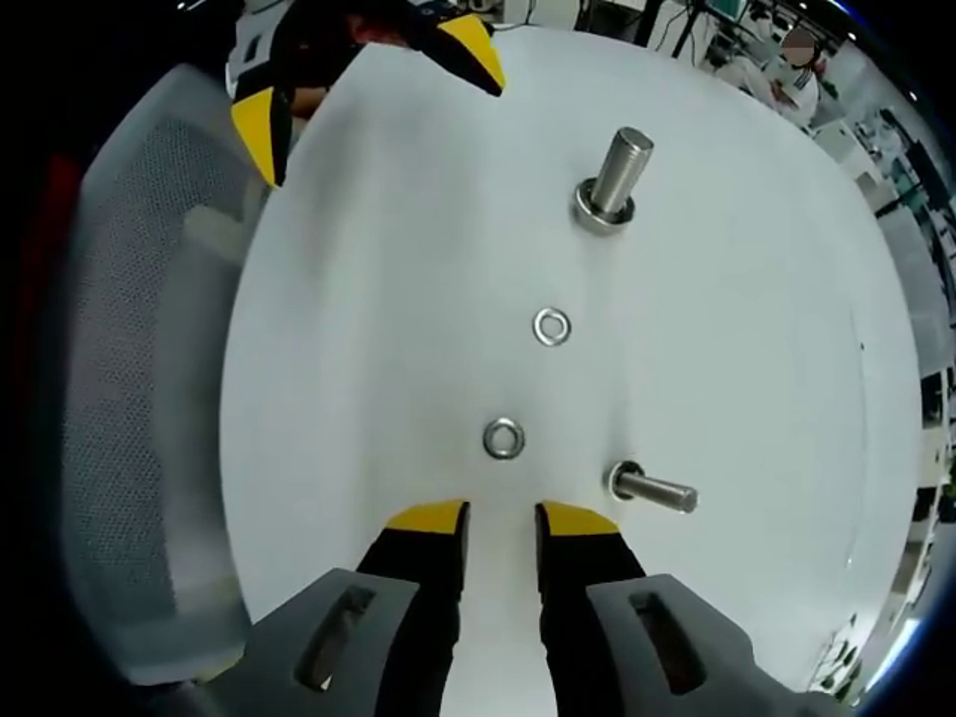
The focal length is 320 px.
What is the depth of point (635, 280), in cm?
16.2
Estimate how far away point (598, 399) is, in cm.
14.9
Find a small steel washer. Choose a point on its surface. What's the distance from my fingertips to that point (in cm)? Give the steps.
Where the fingertips would meet: pixel (498, 511), depth ≈ 12.5 cm
Small steel washer: pixel (502, 424), depth ≈ 14.6 cm
Forward = object depth − fingertip depth = 14.6 − 12.5 = 2.1 cm
Right of the fingertips ≈ 0.2 cm
Down from the fingertips ≈ -3.5 cm
Total distance = √(forward² + right² + down²) = √(2.1² + 0.2² + (-3.5)²) = 4.1 cm
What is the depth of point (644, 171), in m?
0.181
